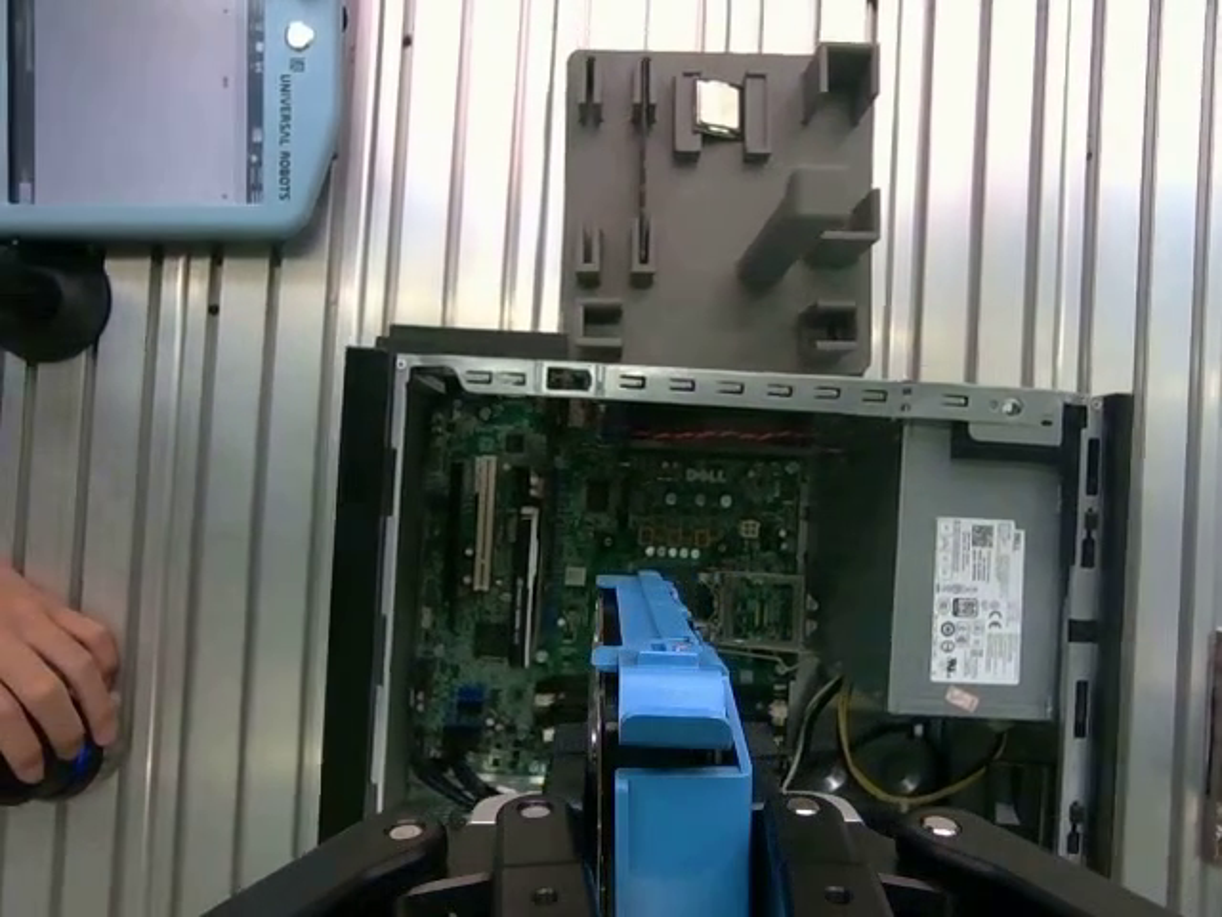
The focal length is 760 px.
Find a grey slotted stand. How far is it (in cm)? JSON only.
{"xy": [722, 199], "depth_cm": 50.9}
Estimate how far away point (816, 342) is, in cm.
47.4
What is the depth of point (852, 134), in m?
0.515
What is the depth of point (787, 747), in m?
0.495
